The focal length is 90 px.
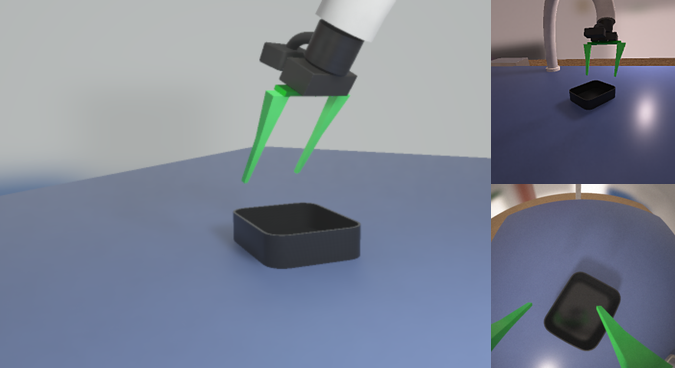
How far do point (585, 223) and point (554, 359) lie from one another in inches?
18.83

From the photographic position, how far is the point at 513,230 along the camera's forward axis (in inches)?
12.22

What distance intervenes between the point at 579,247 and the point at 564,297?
0.164m

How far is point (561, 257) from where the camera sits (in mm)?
258

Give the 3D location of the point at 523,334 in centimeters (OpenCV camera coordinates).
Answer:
(-15.4, 15.9, 16.3)

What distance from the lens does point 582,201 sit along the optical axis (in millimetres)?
445

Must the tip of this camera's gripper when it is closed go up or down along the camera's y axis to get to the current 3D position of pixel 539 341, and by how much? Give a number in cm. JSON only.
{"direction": "down", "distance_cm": 12.3}

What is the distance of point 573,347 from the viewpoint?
0.167m

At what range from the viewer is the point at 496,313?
0.169 m

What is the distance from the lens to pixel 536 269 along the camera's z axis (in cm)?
23.9

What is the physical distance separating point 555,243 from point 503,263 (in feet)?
0.712

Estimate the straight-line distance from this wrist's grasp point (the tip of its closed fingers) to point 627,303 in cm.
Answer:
18.6

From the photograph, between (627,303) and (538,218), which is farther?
(538,218)

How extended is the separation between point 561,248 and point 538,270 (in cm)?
9.9

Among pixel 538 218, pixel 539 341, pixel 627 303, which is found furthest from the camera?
pixel 538 218

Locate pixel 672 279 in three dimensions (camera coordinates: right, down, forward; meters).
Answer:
(0.422, 0.016, 0.267)

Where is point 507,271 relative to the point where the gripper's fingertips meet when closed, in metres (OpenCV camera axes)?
(-0.226, -0.057, 0.108)

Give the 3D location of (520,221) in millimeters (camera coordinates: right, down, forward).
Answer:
(-333, -308, 341)

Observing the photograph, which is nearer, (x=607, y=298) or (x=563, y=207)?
(x=607, y=298)

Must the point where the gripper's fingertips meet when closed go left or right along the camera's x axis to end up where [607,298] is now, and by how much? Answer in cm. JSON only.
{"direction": "right", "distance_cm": 9.0}

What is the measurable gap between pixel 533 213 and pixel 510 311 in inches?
20.18

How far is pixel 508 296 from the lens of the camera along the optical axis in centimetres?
19.7

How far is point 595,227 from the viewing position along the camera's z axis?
326 millimetres

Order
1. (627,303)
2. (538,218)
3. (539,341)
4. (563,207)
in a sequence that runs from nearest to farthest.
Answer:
(539,341) < (627,303) < (538,218) < (563,207)

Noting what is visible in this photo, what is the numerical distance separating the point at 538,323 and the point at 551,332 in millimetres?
60

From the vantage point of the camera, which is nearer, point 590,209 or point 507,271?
point 507,271

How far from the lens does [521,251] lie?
0.260 metres
